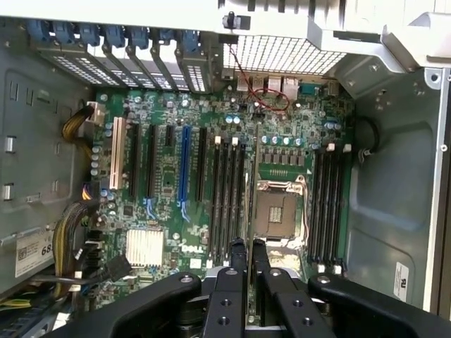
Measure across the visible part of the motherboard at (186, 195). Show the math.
True size ≈ 30.9 cm
Edges: (99, 198), (348, 191)
Apparent size = √((348 − 99)² + (198 − 191)²) = 249 px
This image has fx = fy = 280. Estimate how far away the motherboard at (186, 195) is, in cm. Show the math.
Distance from the camera = focal length × true size ÷ apparent size = 280 × 30.9 ÷ 249 = 34.7 cm
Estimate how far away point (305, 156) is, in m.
0.346
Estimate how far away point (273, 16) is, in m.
0.193
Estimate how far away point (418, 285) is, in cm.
21.1
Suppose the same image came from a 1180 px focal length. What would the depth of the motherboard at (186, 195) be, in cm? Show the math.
Distance from the camera = focal length × true size ÷ apparent size = 1180 × 30.9 ÷ 249 = 146.4 cm
